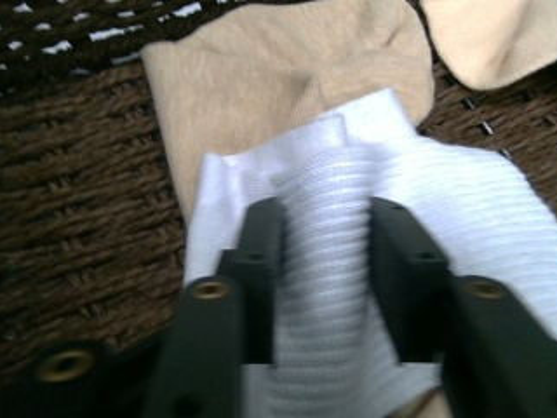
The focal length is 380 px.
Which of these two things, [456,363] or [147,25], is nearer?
[456,363]

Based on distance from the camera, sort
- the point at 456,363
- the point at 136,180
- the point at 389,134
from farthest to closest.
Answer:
1. the point at 136,180
2. the point at 389,134
3. the point at 456,363

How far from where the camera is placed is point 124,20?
0.462ft

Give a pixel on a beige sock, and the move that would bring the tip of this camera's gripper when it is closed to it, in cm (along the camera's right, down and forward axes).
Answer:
(281, 79), offset (-1.0, -5.1, 1.4)

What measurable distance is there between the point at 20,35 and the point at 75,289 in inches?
3.49

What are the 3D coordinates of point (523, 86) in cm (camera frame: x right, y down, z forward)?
(10.0, -5.0, 15.1)

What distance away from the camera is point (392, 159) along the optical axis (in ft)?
0.338

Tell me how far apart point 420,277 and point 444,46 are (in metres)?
0.120

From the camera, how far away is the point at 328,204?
9.3 centimetres

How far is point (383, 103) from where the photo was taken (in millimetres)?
129

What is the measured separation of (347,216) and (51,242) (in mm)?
98

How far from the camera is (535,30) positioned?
0.141 m

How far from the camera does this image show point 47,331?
11.8 centimetres

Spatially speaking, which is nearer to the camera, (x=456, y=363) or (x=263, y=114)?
(x=456, y=363)

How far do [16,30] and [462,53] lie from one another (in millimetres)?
164

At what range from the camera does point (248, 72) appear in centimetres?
12.9

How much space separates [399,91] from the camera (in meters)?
0.136

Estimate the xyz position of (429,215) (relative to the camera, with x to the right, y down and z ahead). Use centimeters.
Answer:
(4.0, 0.2, 10.1)

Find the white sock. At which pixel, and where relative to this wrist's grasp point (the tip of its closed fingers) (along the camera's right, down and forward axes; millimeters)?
[366,262], offset (10, 5, -23)
